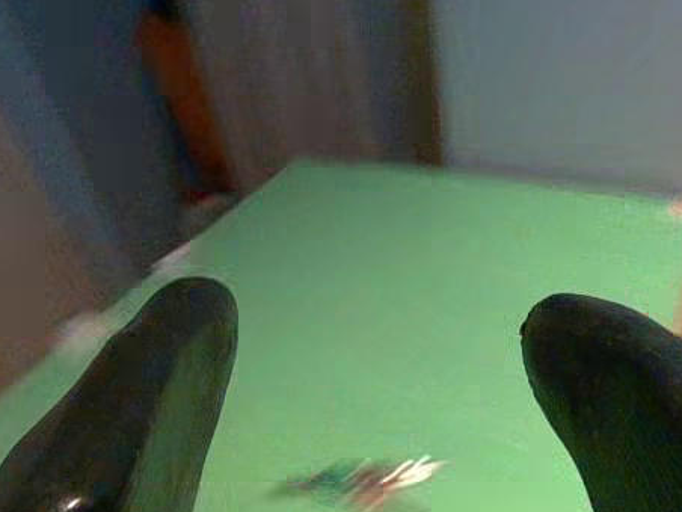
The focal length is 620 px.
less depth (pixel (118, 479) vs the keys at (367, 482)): pixel (118, 479)
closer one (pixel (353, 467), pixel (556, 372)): pixel (556, 372)
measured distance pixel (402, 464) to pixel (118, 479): 324 mm
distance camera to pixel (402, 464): 361 mm
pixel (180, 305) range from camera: 89 mm
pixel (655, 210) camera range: 528 mm
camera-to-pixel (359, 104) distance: 868 mm
